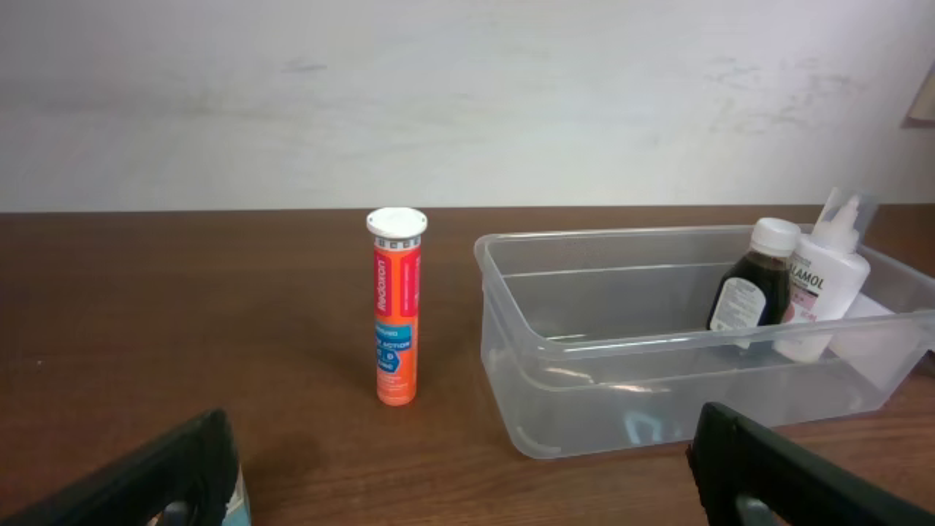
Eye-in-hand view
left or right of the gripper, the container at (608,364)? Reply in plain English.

With the gripper as reference, the container at (608,364) sits to the right.

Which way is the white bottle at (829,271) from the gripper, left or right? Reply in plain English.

In this image, the white bottle at (829,271) sits on the gripper's right.

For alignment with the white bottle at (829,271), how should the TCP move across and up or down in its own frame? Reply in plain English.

To center the white bottle at (829,271) on the tool axis, the gripper moves 27.7 cm right and 9.2 cm down.

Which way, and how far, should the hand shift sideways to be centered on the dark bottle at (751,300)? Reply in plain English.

With respect to the gripper tips, the lateral displacement of the dark bottle at (751,300) is 22.1 cm right.

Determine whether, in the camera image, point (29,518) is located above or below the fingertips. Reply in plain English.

Point (29,518) appears below the fingertips in the camera image.

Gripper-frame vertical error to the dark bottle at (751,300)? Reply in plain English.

The up/down offset of the dark bottle at (751,300) from the tool axis, in the end effector's frame, is 11.5 cm down.

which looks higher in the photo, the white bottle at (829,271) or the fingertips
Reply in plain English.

The white bottle at (829,271) is higher in the photo.

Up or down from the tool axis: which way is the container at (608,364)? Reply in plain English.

In the gripper frame, pointing straight at the container at (608,364) requires the gripper to move down.

